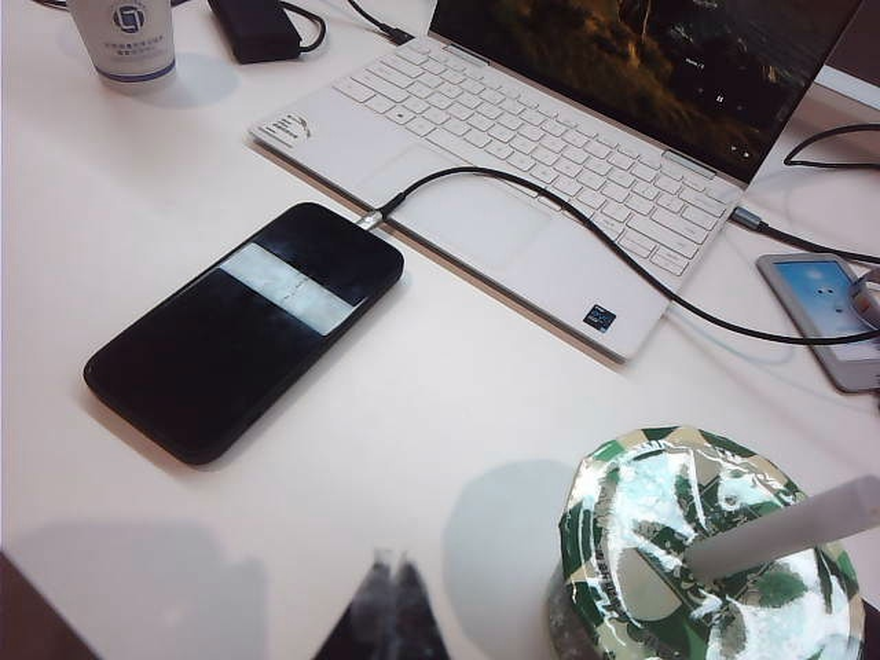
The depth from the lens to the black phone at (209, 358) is 12.1 inches.
